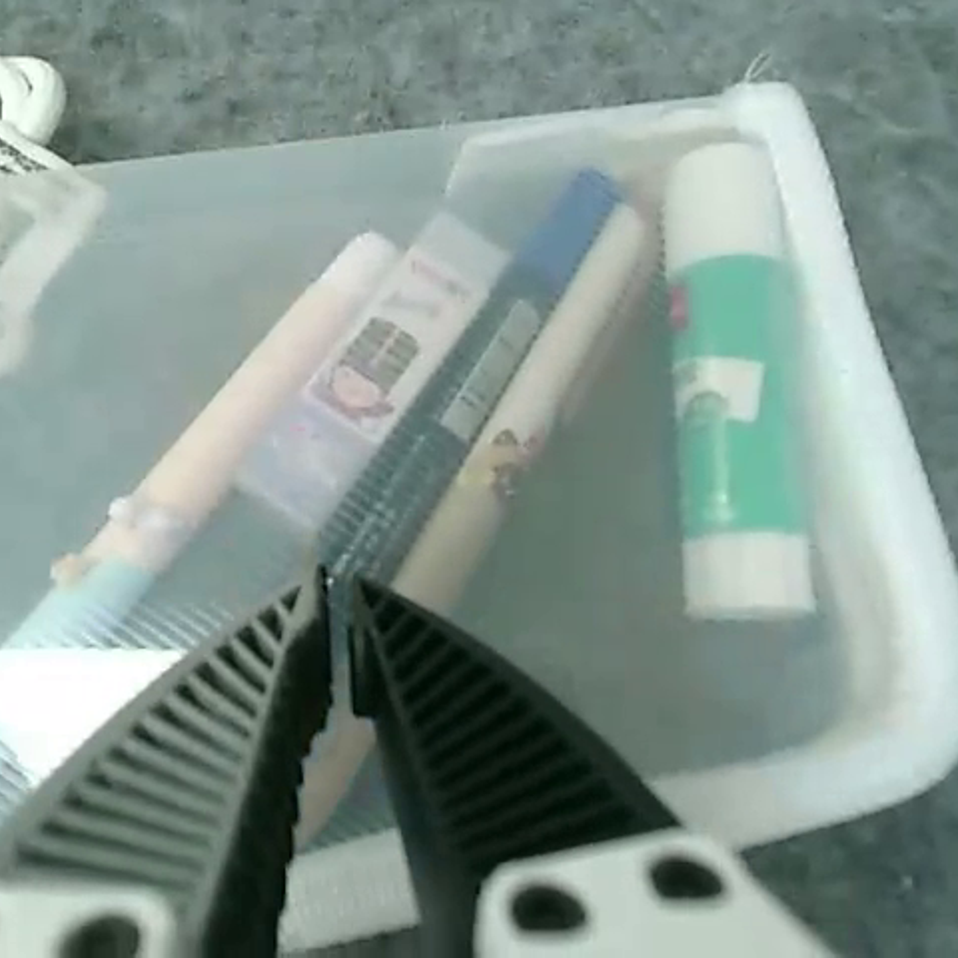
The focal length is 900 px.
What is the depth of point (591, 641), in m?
0.144
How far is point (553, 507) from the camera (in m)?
0.150
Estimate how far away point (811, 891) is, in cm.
13.3
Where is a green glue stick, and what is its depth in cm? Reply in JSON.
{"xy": [745, 543], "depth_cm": 14.5}
